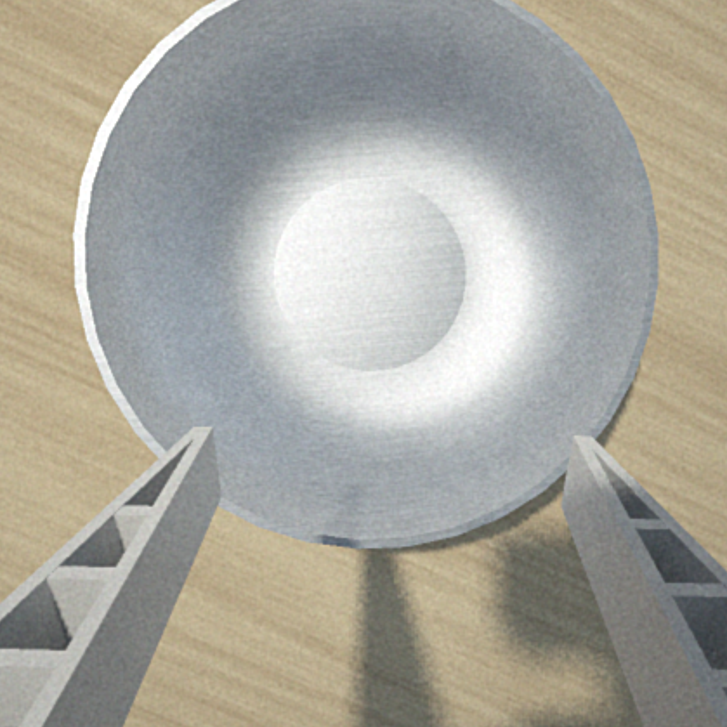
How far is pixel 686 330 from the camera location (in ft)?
0.78

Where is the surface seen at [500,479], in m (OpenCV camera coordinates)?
(0.048, 0.041, 0.200)

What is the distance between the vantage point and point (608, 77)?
0.23m

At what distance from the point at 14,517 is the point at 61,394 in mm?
51

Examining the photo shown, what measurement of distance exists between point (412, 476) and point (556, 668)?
0.11 meters

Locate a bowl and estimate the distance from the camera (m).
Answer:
[368,252], 0.228 m

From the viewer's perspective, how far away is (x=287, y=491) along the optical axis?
0.663 ft

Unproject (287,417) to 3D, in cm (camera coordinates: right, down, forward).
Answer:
(-2.9, 2.0, 22.1)

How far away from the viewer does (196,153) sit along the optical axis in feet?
0.68

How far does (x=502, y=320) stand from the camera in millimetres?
227

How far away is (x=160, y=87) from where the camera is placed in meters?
0.19

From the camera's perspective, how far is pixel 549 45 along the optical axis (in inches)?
7.32

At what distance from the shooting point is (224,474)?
0.643 feet
